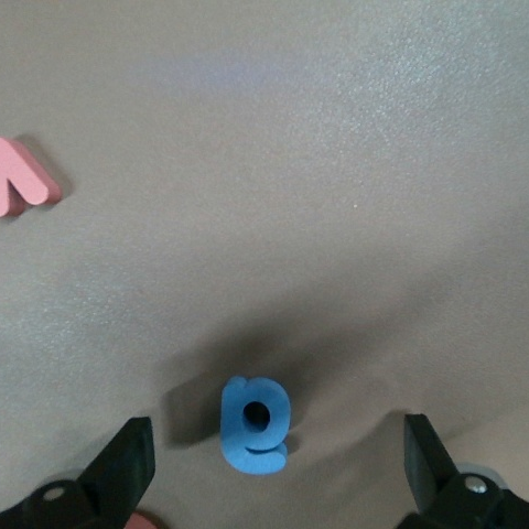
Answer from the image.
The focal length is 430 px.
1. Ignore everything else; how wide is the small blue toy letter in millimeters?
23 millimeters.
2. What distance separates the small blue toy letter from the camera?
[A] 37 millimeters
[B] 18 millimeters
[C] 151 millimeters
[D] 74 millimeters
[C]
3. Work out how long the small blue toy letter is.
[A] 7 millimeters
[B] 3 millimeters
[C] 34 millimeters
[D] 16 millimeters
[C]
